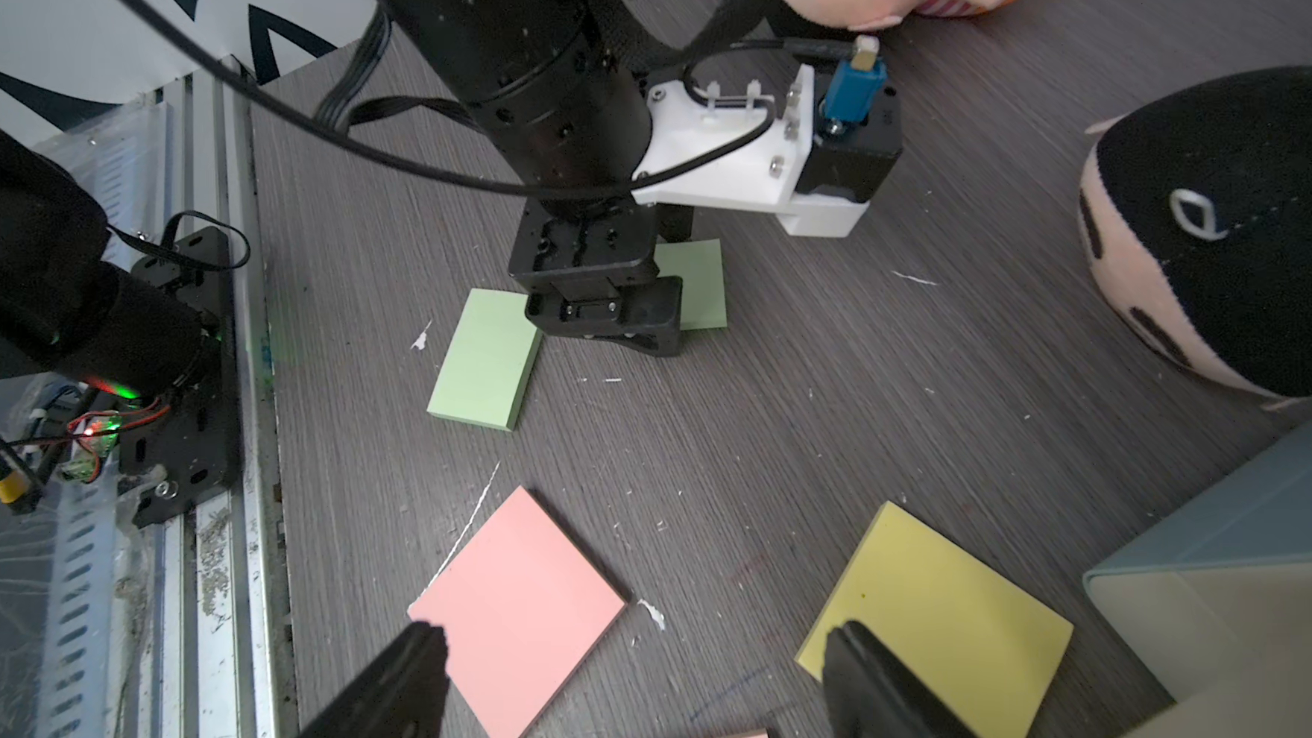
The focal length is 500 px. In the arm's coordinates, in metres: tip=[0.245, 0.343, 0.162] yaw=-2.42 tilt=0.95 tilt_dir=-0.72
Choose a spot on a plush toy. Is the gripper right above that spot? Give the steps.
Plush toy: at (1234, 182)
Where the gripper would land: (703, 639)
Error right in the picture ≈ 0.199 m
Error up in the picture ≈ 0.137 m
Picture right, in the arm's axes = (cos(yaw), sin(yaw)) = (cos(-2.42), sin(-2.42)) = (-0.751, -0.661)
Picture up, in the arm's axes = (-sin(yaw), cos(yaw)) = (0.661, -0.751)
Move = error right × picture right + error up × picture up = 0.199 × (-0.751, -0.661) + 0.137 × (0.661, -0.751) = (-0.059, -0.234) m
Target = tip + move = (0.245, 0.343) + (-0.059, -0.234) = (0.186, 0.109) m
Length of the move = √((-0.059)² + (-0.234)²) = 0.241 m
Lined up (within 0.02 m)? 0.241 ≥ 0.02, so no
